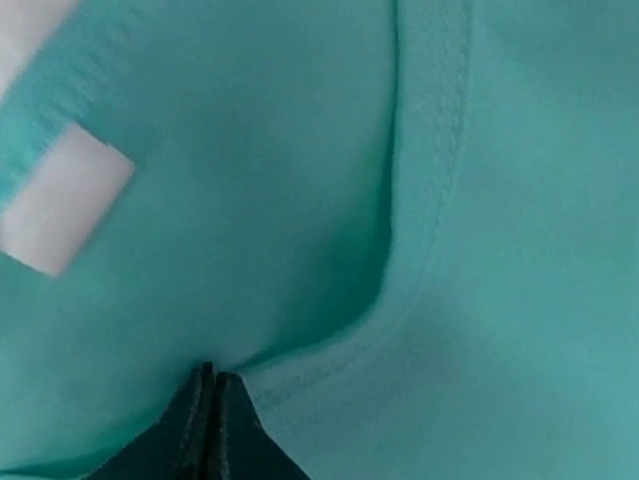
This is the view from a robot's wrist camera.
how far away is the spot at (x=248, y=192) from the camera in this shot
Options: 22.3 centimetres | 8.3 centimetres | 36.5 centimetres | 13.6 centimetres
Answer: 13.6 centimetres
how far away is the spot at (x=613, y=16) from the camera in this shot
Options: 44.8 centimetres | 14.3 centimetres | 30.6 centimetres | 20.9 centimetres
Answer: 14.3 centimetres
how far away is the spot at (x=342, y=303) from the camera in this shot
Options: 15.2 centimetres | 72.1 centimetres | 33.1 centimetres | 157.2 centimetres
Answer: 15.2 centimetres
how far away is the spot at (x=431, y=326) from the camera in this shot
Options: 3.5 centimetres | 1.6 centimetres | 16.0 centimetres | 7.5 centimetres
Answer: 16.0 centimetres
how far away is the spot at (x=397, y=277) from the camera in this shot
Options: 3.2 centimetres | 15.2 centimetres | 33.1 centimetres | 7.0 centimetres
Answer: 15.2 centimetres
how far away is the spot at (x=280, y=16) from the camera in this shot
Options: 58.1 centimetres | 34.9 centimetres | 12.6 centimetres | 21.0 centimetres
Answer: 12.6 centimetres
